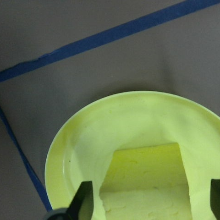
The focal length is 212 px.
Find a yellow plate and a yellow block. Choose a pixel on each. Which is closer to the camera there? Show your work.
Yellow plate: pixel (74, 137), depth ~ 20.0 cm
Yellow block: pixel (147, 169), depth ~ 16.7 cm
Depths: 16.7 < 20.0
Closer: yellow block
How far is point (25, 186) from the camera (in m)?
0.23
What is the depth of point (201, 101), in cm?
18.7
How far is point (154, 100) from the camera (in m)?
0.18
